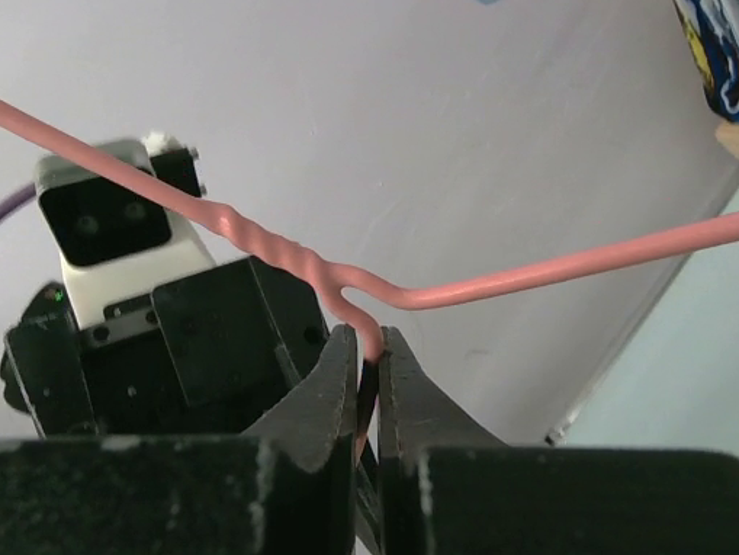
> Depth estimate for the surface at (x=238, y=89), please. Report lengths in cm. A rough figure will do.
59
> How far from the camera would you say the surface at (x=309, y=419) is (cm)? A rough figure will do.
9
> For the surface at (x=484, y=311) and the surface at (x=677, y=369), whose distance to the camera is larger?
surface at (x=484, y=311)
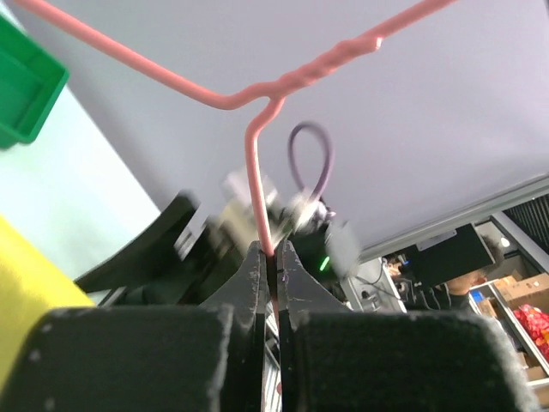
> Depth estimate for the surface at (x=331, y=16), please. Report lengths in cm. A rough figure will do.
69
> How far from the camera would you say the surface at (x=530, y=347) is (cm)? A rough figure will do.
344
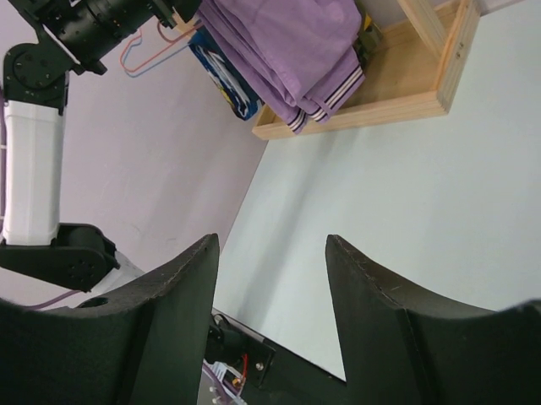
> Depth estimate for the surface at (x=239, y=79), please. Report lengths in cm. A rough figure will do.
75
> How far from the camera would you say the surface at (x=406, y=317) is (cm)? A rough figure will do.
6
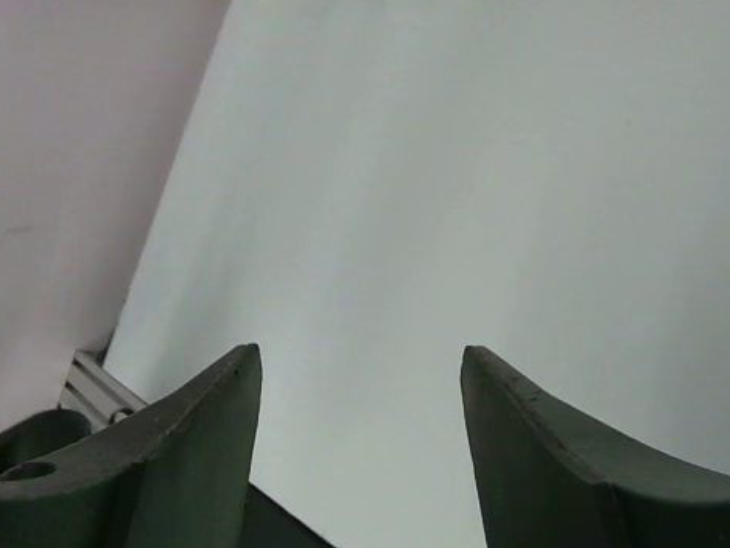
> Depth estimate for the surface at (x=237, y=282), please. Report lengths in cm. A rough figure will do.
55
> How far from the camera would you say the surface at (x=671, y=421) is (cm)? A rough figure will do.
28
